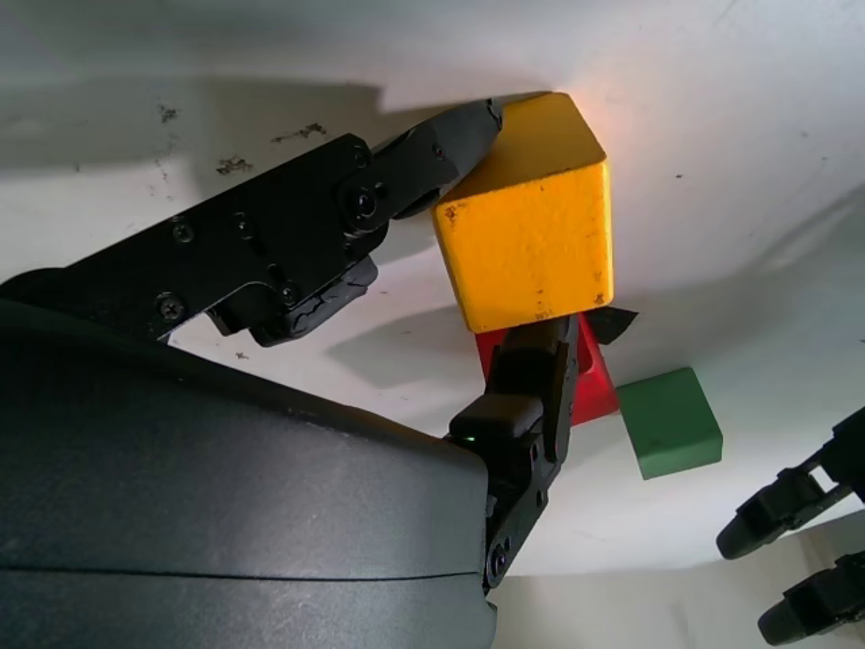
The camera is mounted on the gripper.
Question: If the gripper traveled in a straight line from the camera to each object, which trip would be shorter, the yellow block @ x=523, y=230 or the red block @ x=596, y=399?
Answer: the yellow block

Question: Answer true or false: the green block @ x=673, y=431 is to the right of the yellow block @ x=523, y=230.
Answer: true

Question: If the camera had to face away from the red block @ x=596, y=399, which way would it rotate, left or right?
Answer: left

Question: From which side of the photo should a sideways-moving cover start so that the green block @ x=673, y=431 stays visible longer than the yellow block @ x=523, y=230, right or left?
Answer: left

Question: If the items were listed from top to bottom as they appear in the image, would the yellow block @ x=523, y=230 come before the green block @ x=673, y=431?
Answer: yes

